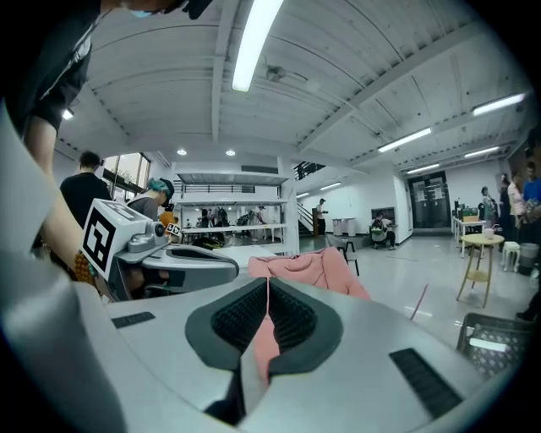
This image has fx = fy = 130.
Identify the one closer to the camera: the point at column 220, row 279 or the point at column 385, row 240.
The point at column 220, row 279.

Please tell me the depth of the point at column 377, row 292 as seen from the camera. Measure in metres.
1.33 metres.

Please report the distance between the lens and the point at column 376, row 181. Measure in metres.
3.87 metres.

